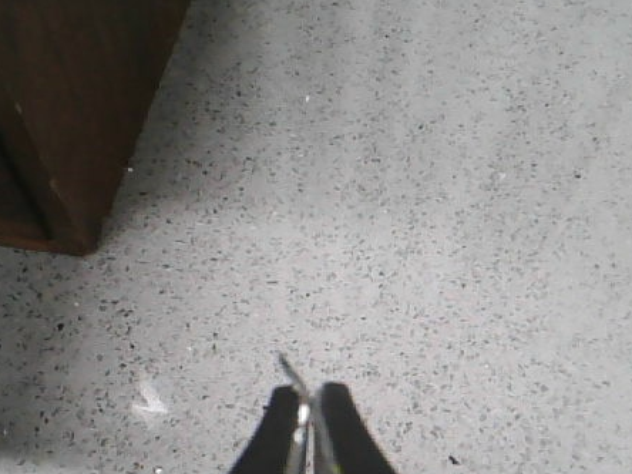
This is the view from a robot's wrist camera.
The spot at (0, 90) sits 21cm from the camera.
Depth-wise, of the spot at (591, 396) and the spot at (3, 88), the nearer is the spot at (3, 88).
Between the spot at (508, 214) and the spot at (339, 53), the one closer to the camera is the spot at (508, 214).
